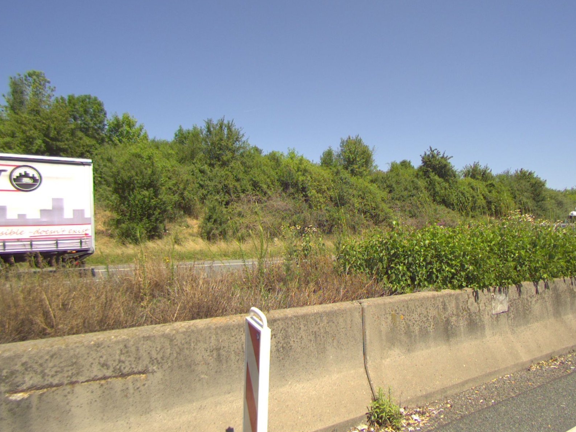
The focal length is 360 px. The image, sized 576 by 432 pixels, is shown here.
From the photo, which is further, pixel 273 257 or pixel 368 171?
pixel 368 171

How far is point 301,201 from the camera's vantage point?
29356 mm

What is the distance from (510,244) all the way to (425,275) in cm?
141

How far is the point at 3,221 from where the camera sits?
35.9 feet

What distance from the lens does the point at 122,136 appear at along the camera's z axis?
31958mm

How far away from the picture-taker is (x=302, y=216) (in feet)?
93.4

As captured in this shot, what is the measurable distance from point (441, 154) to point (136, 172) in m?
38.1

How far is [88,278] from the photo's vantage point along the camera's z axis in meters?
11.3

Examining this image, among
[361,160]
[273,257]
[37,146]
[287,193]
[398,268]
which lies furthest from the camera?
[361,160]

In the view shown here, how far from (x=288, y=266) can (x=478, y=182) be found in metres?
46.8

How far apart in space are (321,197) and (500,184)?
30734 mm

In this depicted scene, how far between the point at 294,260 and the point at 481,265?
207 centimetres

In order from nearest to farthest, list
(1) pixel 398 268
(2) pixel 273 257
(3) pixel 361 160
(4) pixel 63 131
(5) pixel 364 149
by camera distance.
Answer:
(1) pixel 398 268, (2) pixel 273 257, (4) pixel 63 131, (3) pixel 361 160, (5) pixel 364 149

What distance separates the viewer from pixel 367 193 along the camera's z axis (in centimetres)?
3291

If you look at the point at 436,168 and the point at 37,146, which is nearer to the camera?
the point at 37,146

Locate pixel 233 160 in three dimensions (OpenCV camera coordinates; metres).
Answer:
(-4.61, -4.49, 30.35)

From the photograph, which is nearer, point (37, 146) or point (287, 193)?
point (37, 146)

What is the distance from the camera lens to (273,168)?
31.5m

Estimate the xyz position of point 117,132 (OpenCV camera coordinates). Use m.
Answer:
(-15.53, -7.31, 32.97)

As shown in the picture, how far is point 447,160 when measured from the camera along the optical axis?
42081 mm

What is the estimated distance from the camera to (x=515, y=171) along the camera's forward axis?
5246cm

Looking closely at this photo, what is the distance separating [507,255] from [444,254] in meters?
1.07

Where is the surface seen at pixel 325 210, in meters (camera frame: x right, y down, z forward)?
(3.17, -0.45, 30.40)
